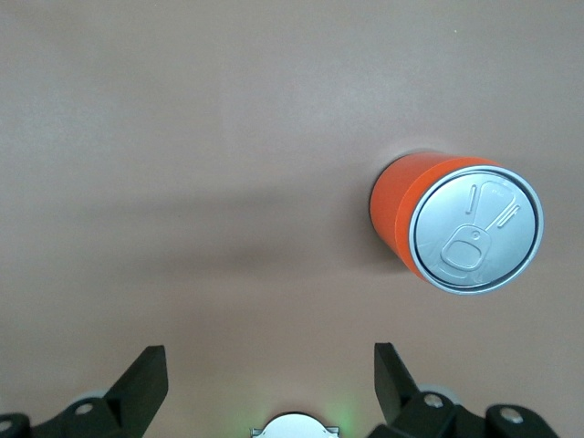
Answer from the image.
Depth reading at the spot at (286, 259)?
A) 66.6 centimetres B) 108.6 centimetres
A)
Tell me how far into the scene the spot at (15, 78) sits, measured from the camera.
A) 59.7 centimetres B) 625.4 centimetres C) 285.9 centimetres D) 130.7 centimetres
A)
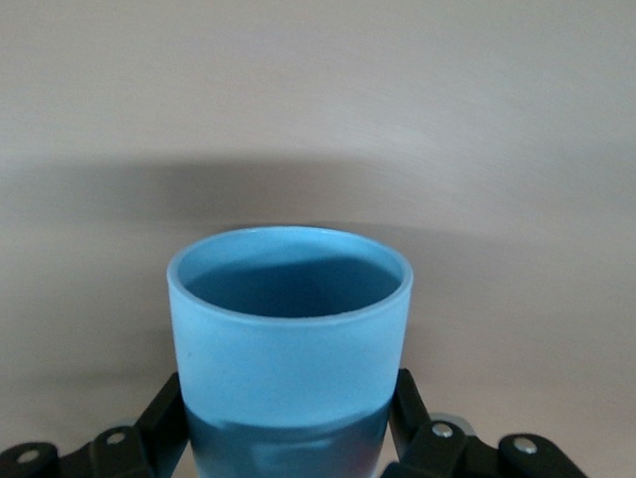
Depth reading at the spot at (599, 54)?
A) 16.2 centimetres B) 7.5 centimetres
A)
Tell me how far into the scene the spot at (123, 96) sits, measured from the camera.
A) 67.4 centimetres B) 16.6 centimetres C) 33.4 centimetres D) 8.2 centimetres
B)
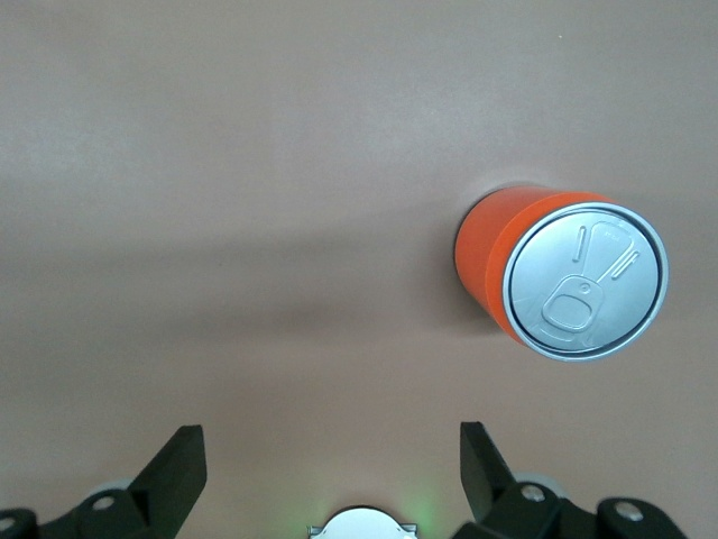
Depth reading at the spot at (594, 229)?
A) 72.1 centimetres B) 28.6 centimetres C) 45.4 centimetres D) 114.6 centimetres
C)
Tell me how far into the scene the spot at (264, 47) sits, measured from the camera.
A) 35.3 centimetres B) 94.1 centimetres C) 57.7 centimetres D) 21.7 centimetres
C)
